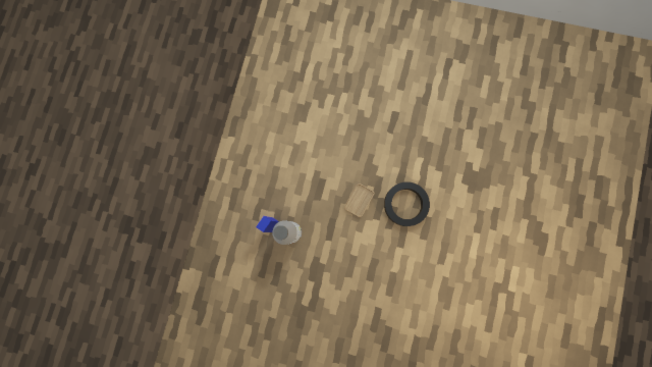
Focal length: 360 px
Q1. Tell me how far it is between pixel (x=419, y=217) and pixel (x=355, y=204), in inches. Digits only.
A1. 6.3

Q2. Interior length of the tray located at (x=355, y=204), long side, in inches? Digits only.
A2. 2.8

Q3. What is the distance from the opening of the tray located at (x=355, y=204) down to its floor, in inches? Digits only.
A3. 0.3

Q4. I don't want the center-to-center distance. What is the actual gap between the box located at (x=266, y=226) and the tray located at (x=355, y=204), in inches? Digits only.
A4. 6.7

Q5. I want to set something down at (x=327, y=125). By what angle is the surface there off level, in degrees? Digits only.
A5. 0

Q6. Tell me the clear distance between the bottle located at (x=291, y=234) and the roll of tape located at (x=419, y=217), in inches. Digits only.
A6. 8.5

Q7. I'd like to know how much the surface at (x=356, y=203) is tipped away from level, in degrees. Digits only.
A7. 1

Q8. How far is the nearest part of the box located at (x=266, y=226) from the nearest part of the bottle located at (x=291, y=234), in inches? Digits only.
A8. 0.5

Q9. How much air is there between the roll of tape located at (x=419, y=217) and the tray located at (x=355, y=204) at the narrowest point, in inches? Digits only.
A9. 1.1

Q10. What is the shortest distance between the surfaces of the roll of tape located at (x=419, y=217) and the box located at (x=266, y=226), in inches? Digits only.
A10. 10.6

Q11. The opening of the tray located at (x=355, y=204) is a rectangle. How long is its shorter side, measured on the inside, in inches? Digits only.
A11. 1.8

